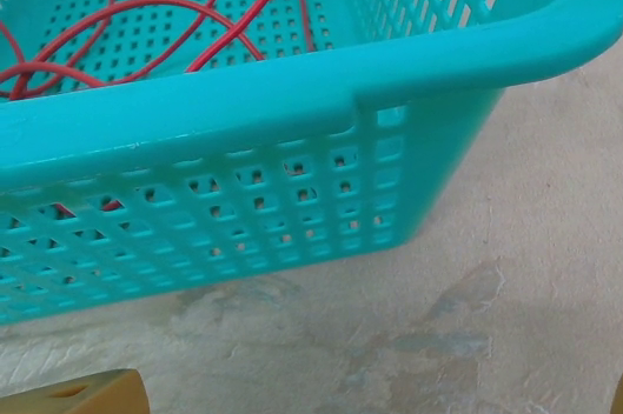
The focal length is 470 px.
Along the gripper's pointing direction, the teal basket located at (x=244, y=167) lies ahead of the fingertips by 3 centimetres.
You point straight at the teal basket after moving 3 centimetres left and 4 centimetres up.
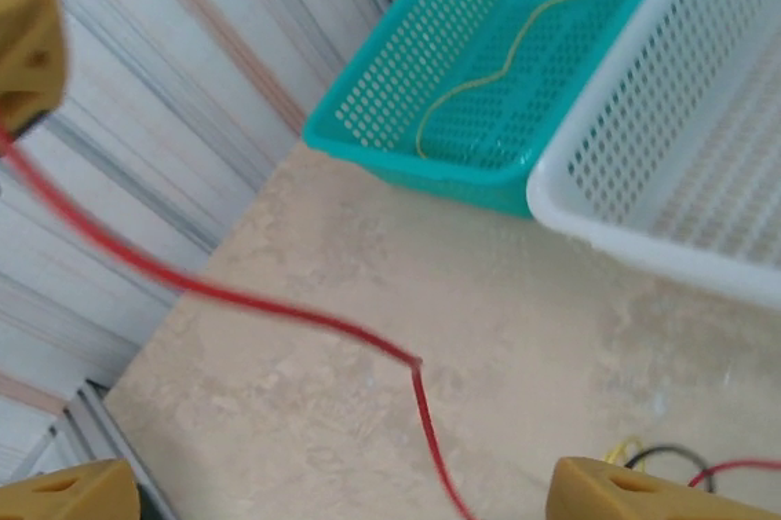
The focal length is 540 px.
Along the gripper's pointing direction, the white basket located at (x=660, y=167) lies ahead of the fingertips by 34 centimetres.
